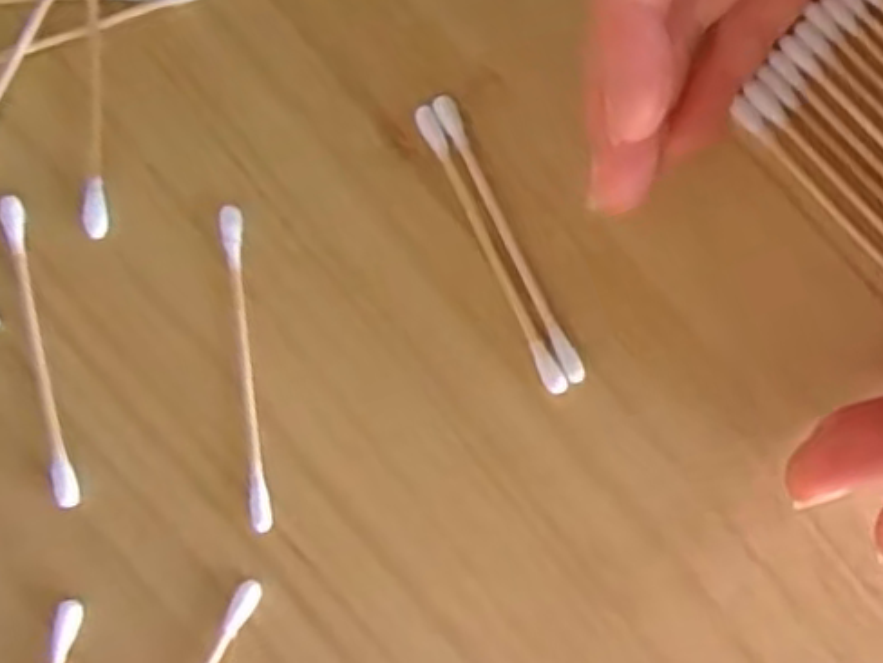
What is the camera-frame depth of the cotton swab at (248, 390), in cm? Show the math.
Opposite edges: (228, 205), (263, 536)
Real size across the line of sight ~ 7.3 cm
Size in pixels = sqrt((263 - 228)**2 + (536 - 205)**2) = 333 px
Focal length ~ 1060 px
Depth = focal length * real size / size in pixels = 1060 * 7.3 / 333 = 23.2 cm
